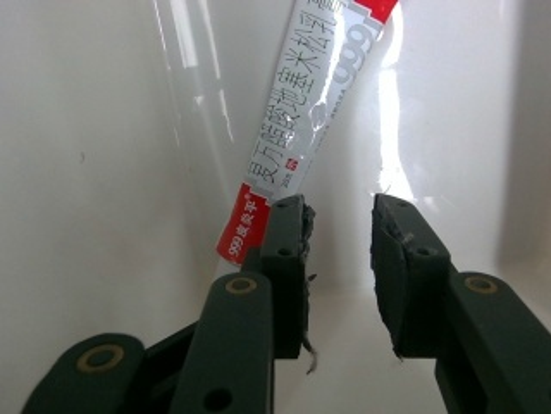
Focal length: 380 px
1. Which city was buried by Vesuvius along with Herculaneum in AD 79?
Pompeii was buried by the eruption of Vesuvius in AD 79.
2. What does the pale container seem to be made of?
Smooth, glossy plastic
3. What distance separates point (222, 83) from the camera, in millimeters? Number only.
140
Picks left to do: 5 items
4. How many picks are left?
There are 5 items left to pick.
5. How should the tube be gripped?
Gently, without squeezing hard
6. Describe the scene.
A dark two-fingered gripper reaches into a smooth, pale, glossy container. A red and silver-white package with Chinese writing and the number 999 lies inside, beyond the fingers. Light reflects off the container's surface.
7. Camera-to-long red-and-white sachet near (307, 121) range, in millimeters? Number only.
112
